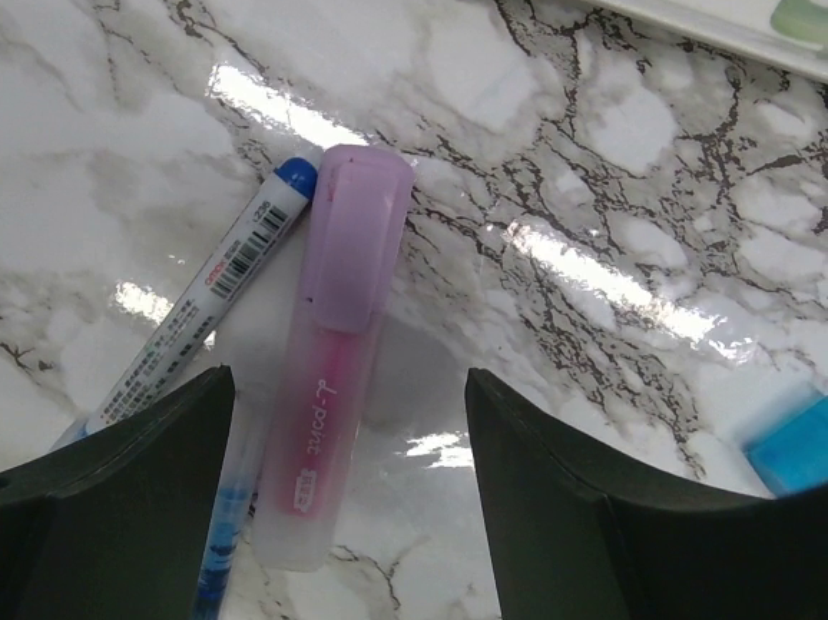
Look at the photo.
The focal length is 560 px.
To line up with the blue cap seen at (294, 172), the gripper must shift left.
Distance from the fingertips to the purple pen cap seen at (361, 201): 1.9 in.
Along the gripper's pointing direction, the blue cap seen at (294, 172) lies ahead of the fingertips by 1.3 in.
